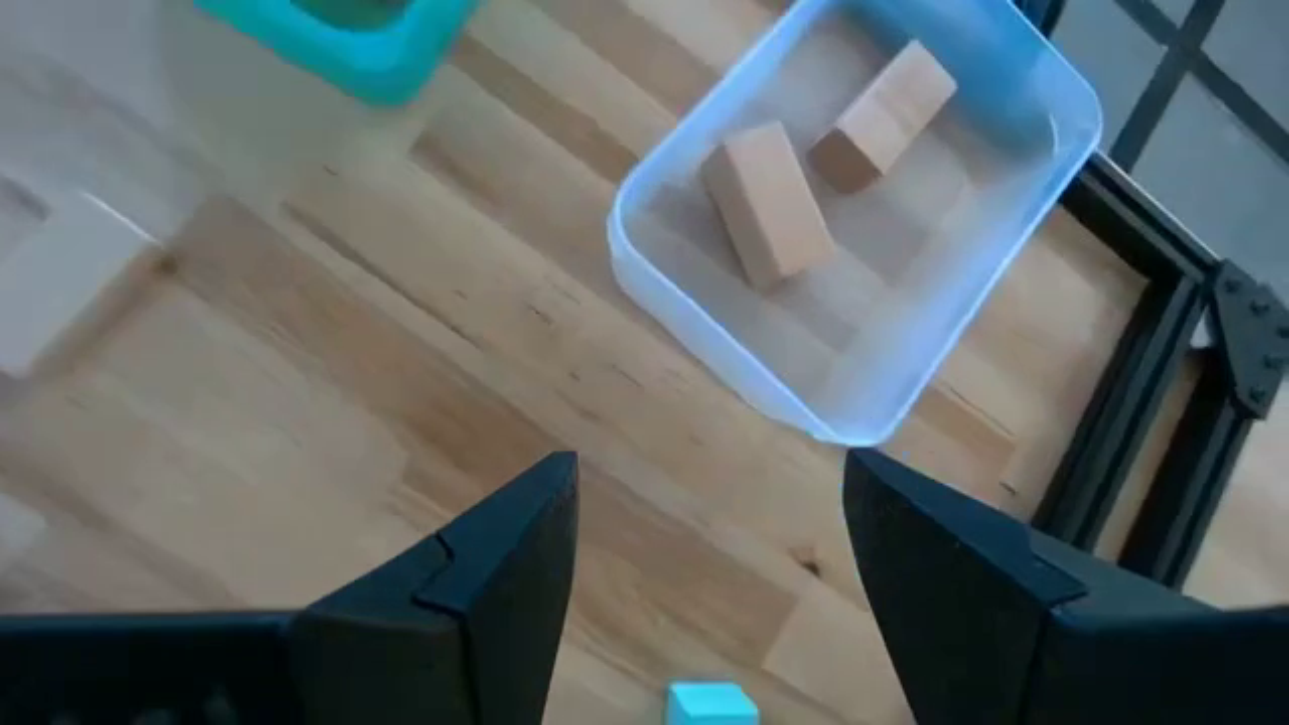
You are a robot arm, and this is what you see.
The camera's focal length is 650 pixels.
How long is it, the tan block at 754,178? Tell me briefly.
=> 0.061 meters.
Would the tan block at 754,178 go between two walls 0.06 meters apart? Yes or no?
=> yes
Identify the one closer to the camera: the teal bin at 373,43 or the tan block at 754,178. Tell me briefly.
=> The teal bin, I think.
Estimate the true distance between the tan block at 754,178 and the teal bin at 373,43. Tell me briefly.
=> About 0.145 meters apart.
